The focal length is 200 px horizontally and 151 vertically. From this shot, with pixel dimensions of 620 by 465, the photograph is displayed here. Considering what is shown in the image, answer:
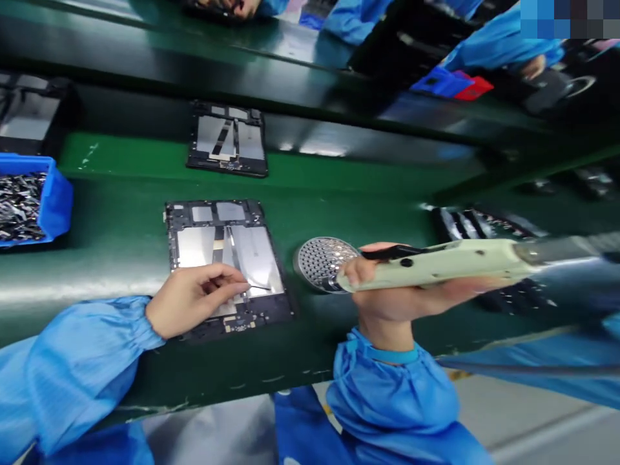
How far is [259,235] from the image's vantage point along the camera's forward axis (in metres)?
0.31

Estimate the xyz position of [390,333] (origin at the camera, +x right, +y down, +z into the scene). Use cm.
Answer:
(7.6, 13.6, 24.8)

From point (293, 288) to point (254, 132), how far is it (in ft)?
1.37

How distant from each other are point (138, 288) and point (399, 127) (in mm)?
1069

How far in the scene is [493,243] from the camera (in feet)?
0.61

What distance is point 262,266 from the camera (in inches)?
11.21

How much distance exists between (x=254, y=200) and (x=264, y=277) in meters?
0.16

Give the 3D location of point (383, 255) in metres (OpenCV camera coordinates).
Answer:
(0.065, 0.030, 0.235)

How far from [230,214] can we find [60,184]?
8.79 inches

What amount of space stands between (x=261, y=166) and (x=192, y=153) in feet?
0.43

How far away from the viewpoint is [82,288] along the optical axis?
0.16m

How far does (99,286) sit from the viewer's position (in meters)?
0.18

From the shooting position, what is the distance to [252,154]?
15.18 inches

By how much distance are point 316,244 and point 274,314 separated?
0.523ft

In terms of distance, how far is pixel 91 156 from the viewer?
233 mm

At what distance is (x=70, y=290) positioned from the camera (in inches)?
6.13

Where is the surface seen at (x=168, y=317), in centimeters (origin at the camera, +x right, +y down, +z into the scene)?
(-12.3, 10.2, 15.2)

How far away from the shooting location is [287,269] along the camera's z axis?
1.021 ft
